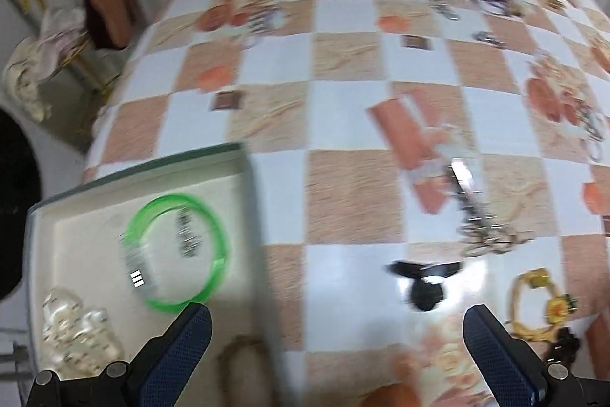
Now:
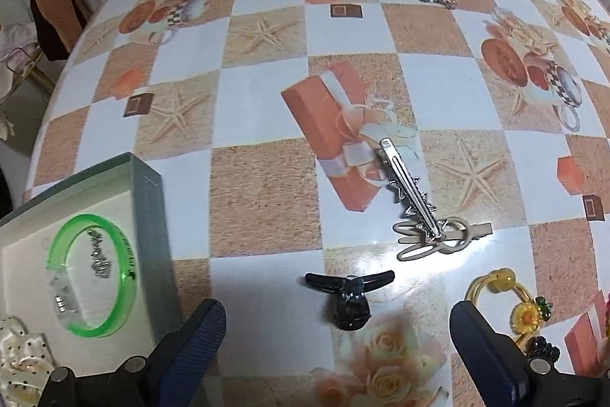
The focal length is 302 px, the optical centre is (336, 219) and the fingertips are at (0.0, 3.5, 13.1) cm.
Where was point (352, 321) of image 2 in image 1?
[428, 302]
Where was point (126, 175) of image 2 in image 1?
[229, 162]
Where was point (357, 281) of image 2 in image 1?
[434, 269]
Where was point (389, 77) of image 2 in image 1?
[455, 106]
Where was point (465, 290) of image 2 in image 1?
[511, 284]
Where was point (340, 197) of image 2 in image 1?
[418, 201]
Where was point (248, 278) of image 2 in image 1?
[339, 264]
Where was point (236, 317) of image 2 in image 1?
[324, 298]
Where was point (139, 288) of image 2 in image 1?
[236, 266]
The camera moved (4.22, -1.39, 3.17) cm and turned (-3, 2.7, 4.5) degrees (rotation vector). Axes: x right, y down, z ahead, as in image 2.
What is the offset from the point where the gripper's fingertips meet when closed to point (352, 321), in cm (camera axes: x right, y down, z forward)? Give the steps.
Match in image 1: (428, 302)
Lens distortion: too large to triangulate
Estimated depth ≈ 14.2 cm
Right of the camera ≈ 0.8 cm
Down from the camera ≈ 5.0 cm
Offset = (right, down, depth) − fingertips = (0.8, 5.0, 14.2) − (0.0, 3.5, 13.1) = (0.8, 1.5, 1.1) cm
Between the fingers? maybe
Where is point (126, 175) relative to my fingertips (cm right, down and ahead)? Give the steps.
Match in image 1: (229, 162)
Lens distortion: too large to triangulate
Estimated depth ≈ 14.7 cm
Right of the camera ≈ -12.5 cm
Down from the camera ≈ -2.6 cm
Offset = (right, down, depth) − fingertips = (-12.5, -2.6, 14.7) − (0.0, 3.5, 13.1) = (-12.5, -6.1, 1.6) cm
Between the fingers? no
